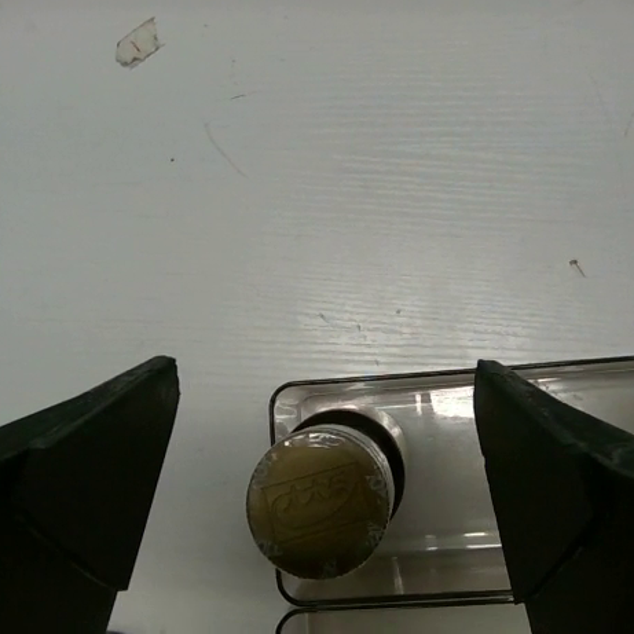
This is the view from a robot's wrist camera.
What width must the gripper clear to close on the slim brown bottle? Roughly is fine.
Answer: about 3 cm
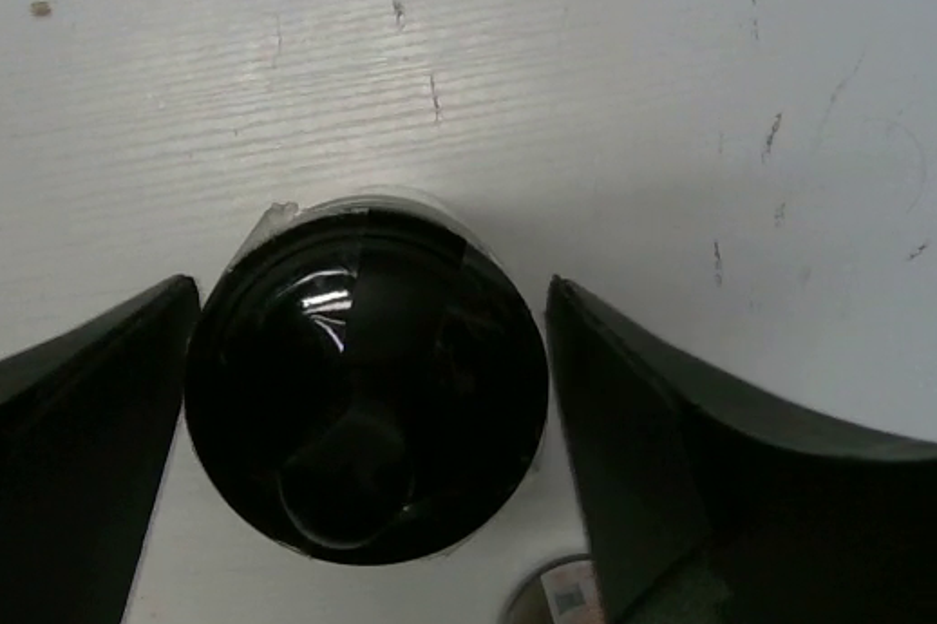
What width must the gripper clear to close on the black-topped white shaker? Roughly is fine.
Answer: about 6 cm
